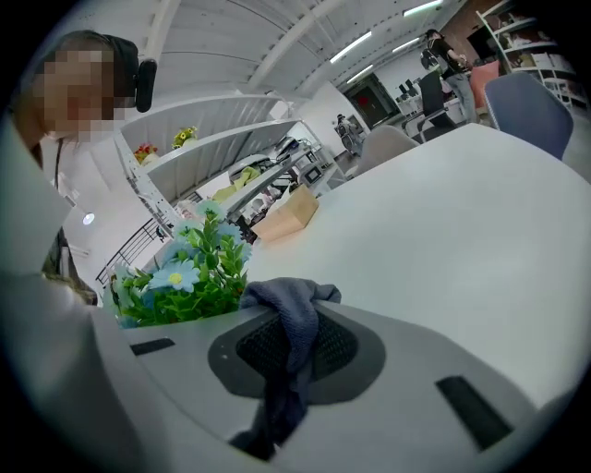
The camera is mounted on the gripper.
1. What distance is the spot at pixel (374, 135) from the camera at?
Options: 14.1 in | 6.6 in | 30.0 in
30.0 in
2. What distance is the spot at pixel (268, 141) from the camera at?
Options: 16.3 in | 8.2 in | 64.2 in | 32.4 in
64.2 in
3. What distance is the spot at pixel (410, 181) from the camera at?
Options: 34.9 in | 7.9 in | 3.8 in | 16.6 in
7.9 in
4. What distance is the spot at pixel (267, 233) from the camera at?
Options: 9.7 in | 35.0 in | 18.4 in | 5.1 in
18.4 in
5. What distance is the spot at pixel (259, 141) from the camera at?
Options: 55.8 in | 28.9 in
55.8 in
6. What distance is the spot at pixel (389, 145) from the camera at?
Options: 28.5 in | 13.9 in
28.5 in
